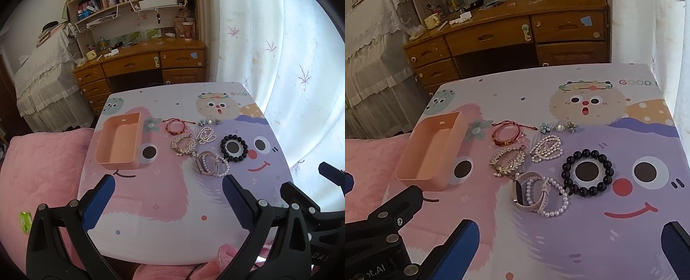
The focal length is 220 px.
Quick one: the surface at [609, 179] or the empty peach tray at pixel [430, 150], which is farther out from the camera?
The more distant is the empty peach tray at pixel [430, 150].
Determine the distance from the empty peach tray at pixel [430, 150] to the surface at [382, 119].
Close to 58.7 inches.
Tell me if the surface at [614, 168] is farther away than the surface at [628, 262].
yes
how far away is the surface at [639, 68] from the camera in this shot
It's about 20.6 inches away.
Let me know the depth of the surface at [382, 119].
64.5 inches or so.
